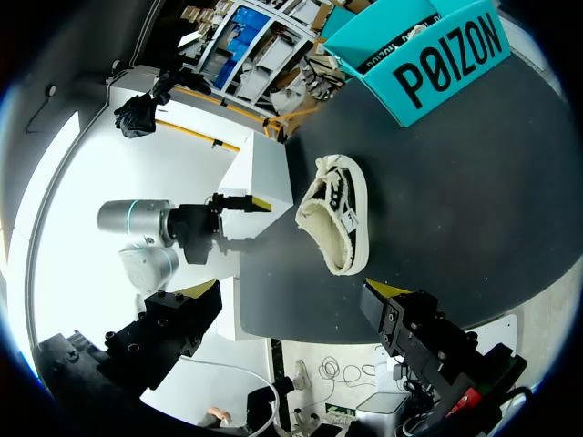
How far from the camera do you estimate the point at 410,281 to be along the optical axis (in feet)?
0.838

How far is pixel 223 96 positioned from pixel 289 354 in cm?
294.0

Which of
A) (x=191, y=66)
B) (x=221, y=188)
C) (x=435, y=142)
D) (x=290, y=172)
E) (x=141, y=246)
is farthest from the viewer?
(x=191, y=66)

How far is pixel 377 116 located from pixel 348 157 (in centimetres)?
12.9

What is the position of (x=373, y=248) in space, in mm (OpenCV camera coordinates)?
(150, 61, 333)

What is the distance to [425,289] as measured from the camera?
9.03 inches

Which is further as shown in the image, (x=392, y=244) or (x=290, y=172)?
(x=290, y=172)

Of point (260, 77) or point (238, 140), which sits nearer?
point (260, 77)

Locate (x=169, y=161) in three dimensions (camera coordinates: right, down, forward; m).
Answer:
(-1.243, -0.556, 1.611)

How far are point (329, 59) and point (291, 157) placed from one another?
5.062 ft

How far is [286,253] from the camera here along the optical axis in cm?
54.9

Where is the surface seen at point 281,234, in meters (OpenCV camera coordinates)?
(-0.035, 0.056, 0.592)

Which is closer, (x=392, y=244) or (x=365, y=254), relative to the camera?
(x=392, y=244)

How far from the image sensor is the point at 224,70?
65.06 inches

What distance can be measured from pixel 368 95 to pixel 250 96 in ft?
7.135

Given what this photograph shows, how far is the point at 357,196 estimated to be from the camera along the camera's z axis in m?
0.356

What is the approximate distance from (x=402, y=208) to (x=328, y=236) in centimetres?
15.5

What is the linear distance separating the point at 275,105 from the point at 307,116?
71.9 cm

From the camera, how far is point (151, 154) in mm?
1500

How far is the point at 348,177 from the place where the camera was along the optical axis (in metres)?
0.366

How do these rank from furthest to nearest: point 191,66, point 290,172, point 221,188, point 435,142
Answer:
point 191,66, point 221,188, point 290,172, point 435,142

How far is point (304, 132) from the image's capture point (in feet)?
2.051

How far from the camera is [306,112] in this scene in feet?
6.519
